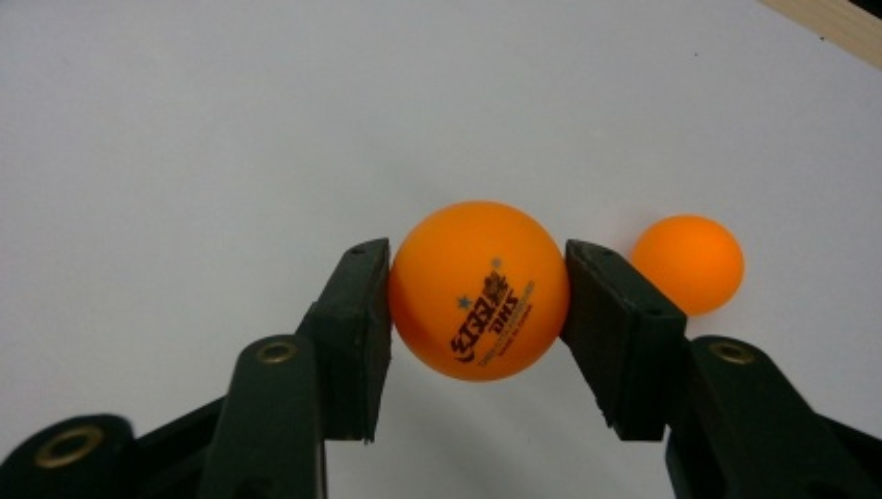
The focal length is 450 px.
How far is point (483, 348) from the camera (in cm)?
7.5
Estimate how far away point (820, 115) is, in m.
0.240
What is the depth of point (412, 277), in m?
0.081
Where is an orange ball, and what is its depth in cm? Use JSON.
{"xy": [479, 283], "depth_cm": 7.4}
